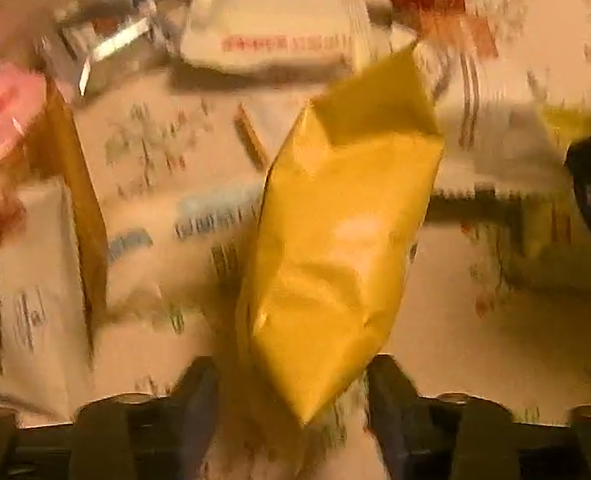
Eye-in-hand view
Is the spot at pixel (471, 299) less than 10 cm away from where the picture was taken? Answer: nope
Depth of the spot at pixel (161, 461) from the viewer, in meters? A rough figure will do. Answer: 0.10 m
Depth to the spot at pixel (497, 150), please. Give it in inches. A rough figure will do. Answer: 9 in
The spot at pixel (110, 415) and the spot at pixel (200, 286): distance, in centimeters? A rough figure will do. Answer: 12 cm
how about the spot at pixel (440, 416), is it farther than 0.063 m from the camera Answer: yep
